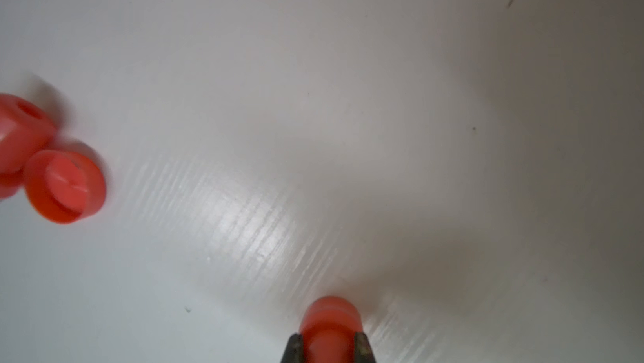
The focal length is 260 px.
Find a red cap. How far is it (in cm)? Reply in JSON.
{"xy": [64, 180], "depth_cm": 9.7}
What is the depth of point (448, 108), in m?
0.09
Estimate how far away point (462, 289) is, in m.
0.11
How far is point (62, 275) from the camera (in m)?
0.11
